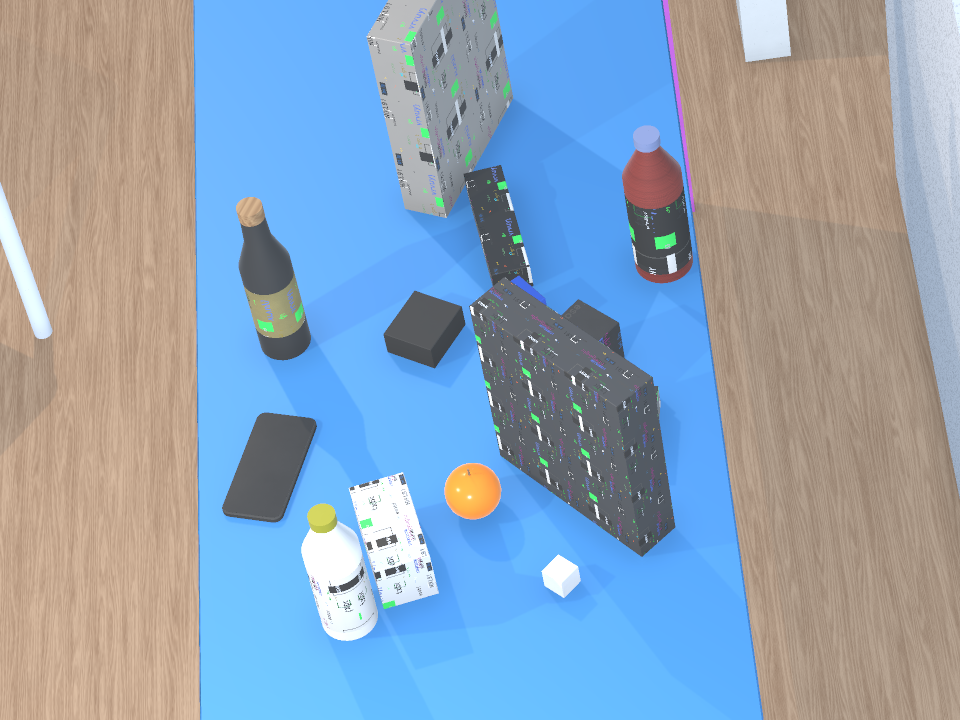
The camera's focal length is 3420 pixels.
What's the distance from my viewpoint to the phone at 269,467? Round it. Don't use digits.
three hundred eighty-six centimetres
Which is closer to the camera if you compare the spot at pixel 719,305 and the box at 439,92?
the box at 439,92
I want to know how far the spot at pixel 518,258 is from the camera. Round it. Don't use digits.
three hundred ninety-eight centimetres
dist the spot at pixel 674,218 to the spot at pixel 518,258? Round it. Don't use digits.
twenty centimetres
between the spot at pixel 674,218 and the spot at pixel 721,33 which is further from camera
the spot at pixel 721,33
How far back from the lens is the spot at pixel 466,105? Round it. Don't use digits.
four hundred seven centimetres
